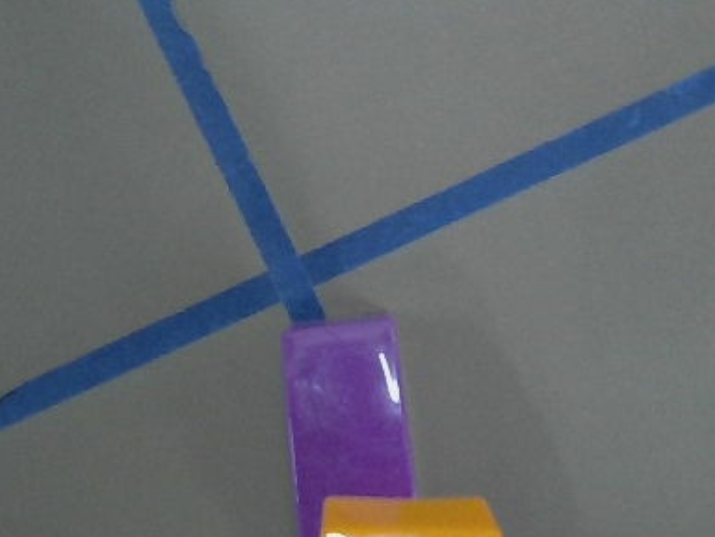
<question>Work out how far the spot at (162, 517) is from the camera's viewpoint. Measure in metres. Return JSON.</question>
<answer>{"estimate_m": 0.258}</answer>
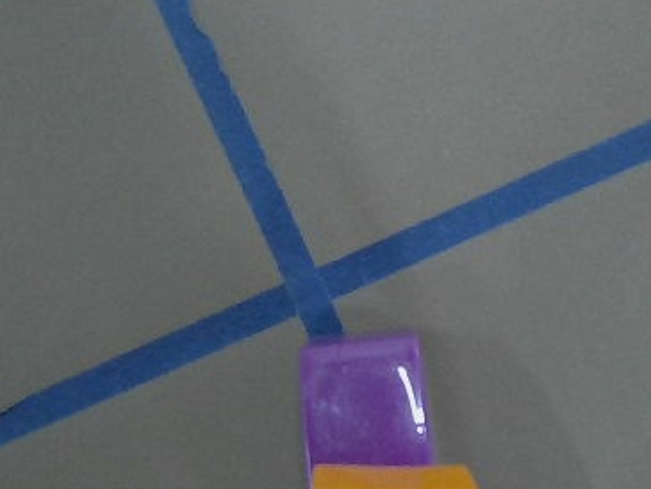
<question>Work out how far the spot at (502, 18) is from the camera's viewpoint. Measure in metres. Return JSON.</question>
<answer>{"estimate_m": 0.228}</answer>
